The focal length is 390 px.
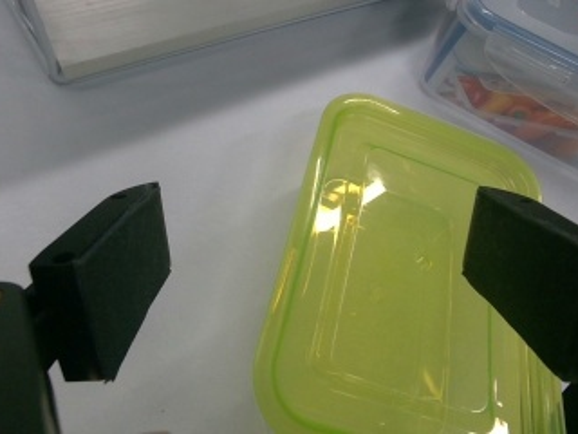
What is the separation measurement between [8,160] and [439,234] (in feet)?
0.733

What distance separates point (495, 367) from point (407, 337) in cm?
4.8

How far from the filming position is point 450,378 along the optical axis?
0.183 meters

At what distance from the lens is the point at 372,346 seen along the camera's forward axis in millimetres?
182

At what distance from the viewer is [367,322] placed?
18.7cm

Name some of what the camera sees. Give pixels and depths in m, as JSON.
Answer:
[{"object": "yellow-green lidded container", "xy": [396, 290], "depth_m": 0.198}]

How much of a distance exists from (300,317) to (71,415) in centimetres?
9.7

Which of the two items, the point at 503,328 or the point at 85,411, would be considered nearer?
the point at 85,411

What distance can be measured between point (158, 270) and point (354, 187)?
14.1 cm

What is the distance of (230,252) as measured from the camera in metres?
0.188

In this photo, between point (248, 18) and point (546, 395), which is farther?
point (248, 18)

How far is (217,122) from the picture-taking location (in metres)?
0.222

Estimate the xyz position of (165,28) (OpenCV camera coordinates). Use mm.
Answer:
(-72, -109, 227)

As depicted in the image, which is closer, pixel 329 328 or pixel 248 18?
pixel 329 328

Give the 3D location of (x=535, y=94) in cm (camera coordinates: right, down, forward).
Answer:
(14.9, -7.4, 23.5)

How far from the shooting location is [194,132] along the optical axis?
0.215 metres

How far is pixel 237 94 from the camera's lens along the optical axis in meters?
0.235

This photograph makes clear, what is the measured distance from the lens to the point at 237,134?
221 millimetres
